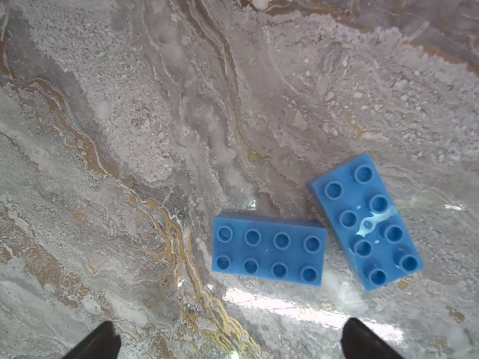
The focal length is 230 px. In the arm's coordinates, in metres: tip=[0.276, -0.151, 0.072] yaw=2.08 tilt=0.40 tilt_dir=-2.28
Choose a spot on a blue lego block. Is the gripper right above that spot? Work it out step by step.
Blue lego block: at (271, 248)
Going straight down, the gripper lands at: (244, 269)
Error right in the picture ≈ 0.017 m
Error up in the picture ≈ 0.020 m
Picture right, in the arm's axes = (cos(yaw), sin(yaw)) = (cos(2.08), sin(2.08)) = (-0.487, 0.873)
Picture up, in the arm's axes = (-sin(yaw), cos(yaw)) = (-0.873, -0.487)
Move = error right · picture right + error up · picture up = 0.017 · (-0.487, 0.873) + 0.020 · (-0.873, -0.487) = (-0.026, 0.005) m
Goal = tip + move = (0.276, -0.151) + (-0.026, 0.005) = (0.250, -0.146) m
Length of the move = √((-0.026)² + 0.005²) = 0.026 m
Lined up (within 0.02 m)? 0.026 ≥ 0.02, so no
